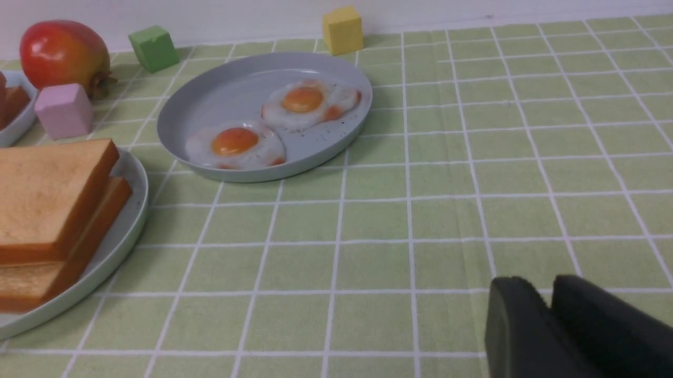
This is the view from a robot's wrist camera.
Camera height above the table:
9.1 inches
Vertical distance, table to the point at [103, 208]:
0.7 inches
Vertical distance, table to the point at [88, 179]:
1.6 inches
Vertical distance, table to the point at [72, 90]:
1.4 inches
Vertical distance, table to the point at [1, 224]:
1.7 inches
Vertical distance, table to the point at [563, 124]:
0.0 inches
